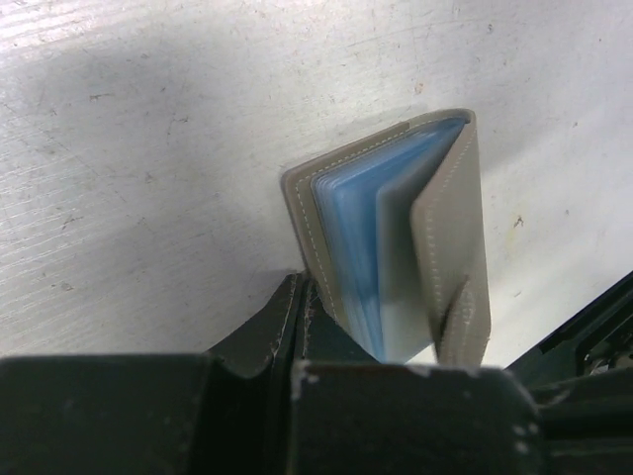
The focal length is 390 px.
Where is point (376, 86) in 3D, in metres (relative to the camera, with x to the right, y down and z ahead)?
(0.023, -0.057, 0.142)

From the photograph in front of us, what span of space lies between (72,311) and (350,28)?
0.127 metres

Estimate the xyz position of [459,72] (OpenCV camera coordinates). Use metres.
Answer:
(0.060, -0.070, 0.159)

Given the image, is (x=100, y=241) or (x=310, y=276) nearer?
(x=100, y=241)

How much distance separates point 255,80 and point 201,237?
5.3 centimetres

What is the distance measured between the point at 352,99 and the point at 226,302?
86mm

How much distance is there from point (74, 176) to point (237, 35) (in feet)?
0.202

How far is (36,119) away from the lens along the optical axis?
0.319ft

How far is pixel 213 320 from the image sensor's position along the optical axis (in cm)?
14.0

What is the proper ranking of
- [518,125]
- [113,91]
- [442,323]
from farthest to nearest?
1. [518,125]
2. [442,323]
3. [113,91]

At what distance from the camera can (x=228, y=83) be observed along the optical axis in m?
0.117

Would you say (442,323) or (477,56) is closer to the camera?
(442,323)

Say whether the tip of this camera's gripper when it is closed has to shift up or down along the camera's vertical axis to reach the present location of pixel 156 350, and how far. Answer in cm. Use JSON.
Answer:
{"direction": "down", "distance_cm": 2.0}

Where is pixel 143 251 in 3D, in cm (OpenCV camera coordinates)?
(-5.3, 0.3, 12.1)

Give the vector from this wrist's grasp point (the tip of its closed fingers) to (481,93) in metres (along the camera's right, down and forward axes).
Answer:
(0.078, -0.082, 0.019)

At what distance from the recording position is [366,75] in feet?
0.455

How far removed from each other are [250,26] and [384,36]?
0.050m

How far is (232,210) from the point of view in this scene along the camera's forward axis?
0.429ft

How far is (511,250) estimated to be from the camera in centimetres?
21.7

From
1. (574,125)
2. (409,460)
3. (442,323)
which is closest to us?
(409,460)

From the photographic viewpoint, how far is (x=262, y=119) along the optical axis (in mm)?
126

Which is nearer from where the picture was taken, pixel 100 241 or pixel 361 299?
pixel 100 241

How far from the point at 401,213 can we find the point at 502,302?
5.02 inches

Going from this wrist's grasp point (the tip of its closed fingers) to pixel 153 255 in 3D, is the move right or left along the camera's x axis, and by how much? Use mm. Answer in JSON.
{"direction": "left", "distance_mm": 46}

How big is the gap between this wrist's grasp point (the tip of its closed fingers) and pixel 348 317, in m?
0.026

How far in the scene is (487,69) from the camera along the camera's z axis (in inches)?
6.51

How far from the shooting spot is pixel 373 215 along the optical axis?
0.462 ft
